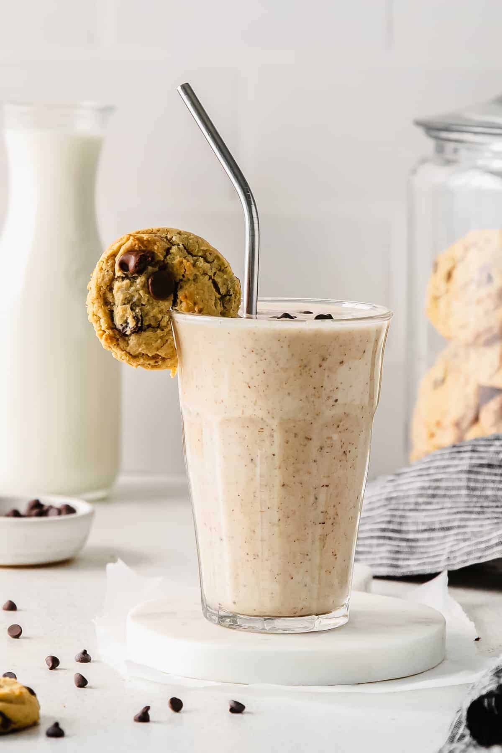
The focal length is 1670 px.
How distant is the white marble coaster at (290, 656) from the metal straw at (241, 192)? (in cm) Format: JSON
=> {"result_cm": 19.4}
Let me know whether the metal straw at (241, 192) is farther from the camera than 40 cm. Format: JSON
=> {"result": true}
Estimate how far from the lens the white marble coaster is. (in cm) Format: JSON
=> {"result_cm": 67.9}
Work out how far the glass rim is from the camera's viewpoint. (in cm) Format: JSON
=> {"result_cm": 73.1}
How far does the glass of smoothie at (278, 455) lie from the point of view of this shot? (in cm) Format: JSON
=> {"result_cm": 69.1}
